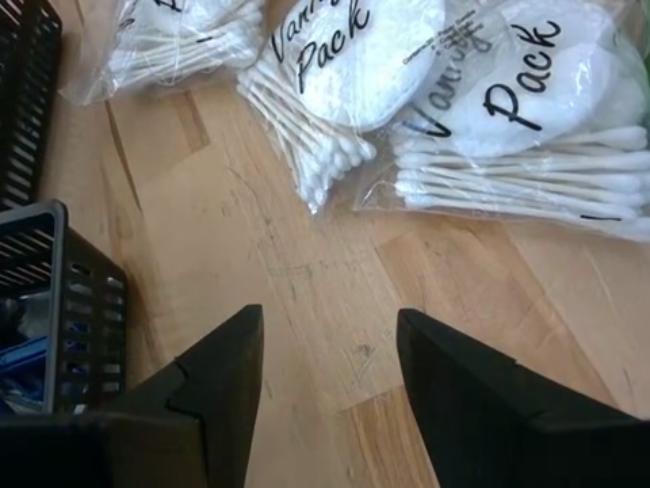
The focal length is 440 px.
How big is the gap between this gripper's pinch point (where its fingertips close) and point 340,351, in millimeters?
54

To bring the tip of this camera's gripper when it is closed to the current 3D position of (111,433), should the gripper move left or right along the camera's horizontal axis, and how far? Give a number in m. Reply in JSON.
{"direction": "left", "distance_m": 0.019}

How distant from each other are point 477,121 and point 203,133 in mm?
120

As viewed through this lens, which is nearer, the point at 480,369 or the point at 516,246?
the point at 480,369

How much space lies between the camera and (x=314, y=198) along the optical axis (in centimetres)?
16.2

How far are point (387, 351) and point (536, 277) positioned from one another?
56 mm

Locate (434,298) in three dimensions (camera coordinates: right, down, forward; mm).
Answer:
(38, 19, 157)

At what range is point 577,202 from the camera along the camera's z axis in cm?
13.8

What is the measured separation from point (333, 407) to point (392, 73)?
0.374 ft

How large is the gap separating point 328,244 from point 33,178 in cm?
16.4

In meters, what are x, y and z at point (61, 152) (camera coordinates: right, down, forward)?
(-0.140, -0.048, 0.221)

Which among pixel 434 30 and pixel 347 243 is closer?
pixel 434 30

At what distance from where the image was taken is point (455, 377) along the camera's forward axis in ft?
0.254

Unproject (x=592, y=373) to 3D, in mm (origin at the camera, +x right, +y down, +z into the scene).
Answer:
(82, 40, 141)

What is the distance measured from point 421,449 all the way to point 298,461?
43 millimetres

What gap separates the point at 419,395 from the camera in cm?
9.4

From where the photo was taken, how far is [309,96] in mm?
157

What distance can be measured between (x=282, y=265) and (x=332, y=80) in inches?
2.80

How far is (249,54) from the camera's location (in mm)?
182

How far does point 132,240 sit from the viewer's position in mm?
195

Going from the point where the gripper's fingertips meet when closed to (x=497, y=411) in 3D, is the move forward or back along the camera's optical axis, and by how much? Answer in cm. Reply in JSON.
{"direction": "back", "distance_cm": 4.4}

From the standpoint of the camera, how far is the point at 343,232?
0.563 ft

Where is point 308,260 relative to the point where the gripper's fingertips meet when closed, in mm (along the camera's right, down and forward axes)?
(-8, -13, 62)

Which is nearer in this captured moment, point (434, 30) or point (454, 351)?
point (454, 351)

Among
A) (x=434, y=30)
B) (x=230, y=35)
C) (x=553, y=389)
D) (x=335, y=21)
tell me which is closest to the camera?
(x=553, y=389)

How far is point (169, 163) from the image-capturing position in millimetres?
201

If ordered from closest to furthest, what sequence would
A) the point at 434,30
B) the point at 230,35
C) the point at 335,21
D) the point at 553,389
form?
the point at 553,389 < the point at 434,30 < the point at 335,21 < the point at 230,35
